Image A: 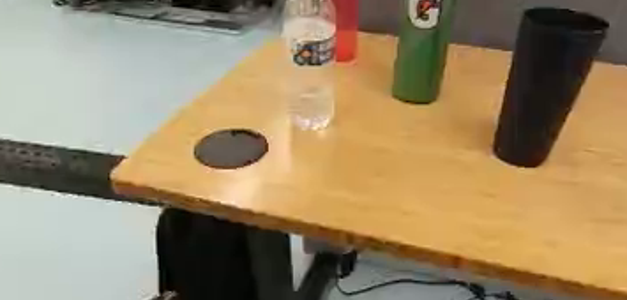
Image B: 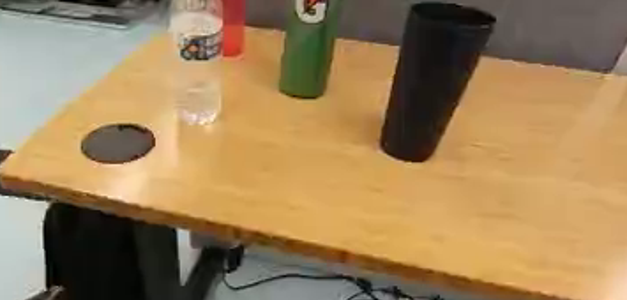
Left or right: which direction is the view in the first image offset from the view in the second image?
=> left
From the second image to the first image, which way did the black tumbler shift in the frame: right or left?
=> right
